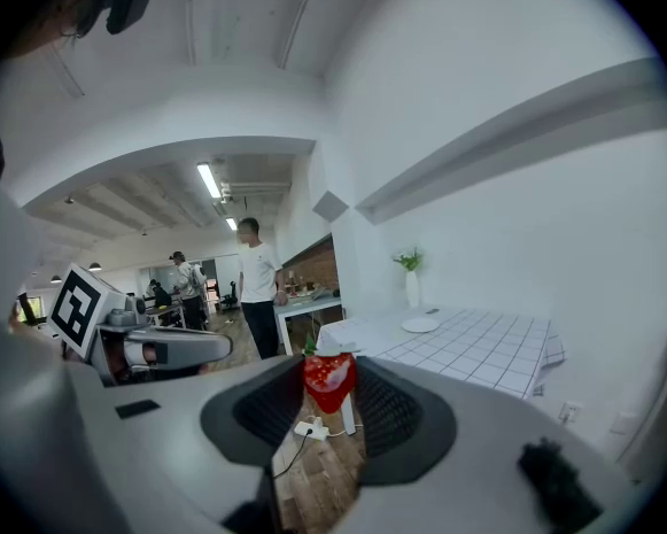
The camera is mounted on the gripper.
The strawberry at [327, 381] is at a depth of 0.3 feet.
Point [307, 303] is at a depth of 5.3 feet.
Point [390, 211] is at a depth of 3.7 feet.
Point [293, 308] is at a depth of 5.1 feet.
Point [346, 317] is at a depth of 5.1 feet.
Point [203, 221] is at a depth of 17.1 feet.
